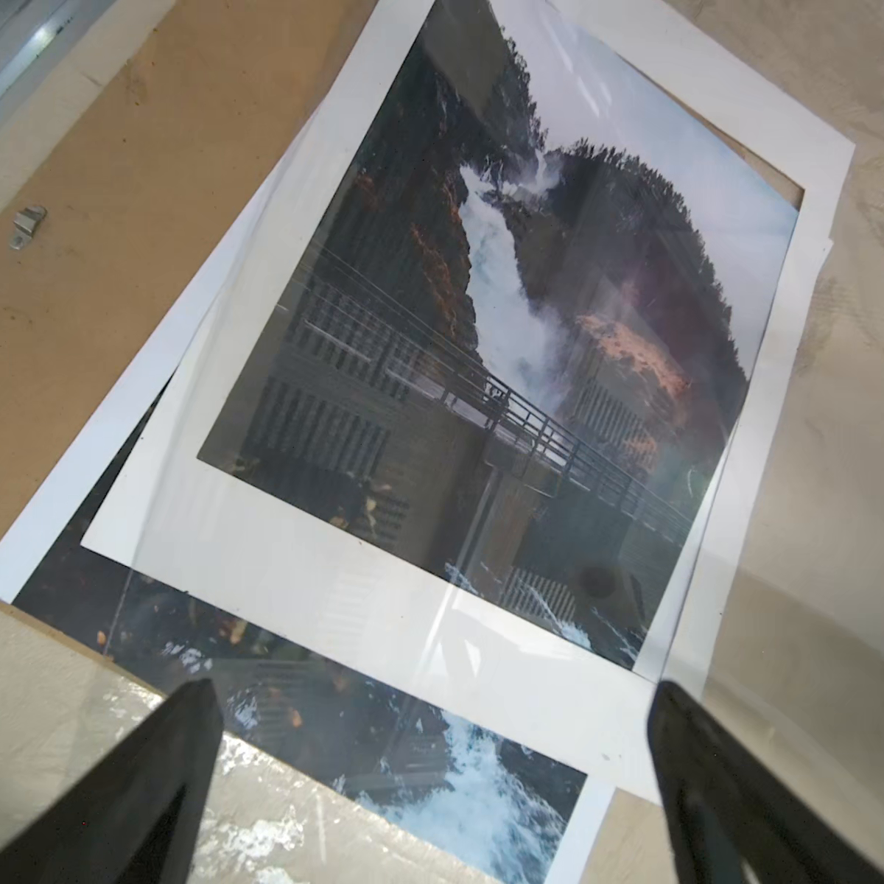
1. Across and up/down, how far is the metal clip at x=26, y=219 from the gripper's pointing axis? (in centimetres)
left: 17.5 centimeters / up: 6.7 centimeters
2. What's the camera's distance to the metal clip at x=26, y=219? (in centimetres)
21.7 centimeters
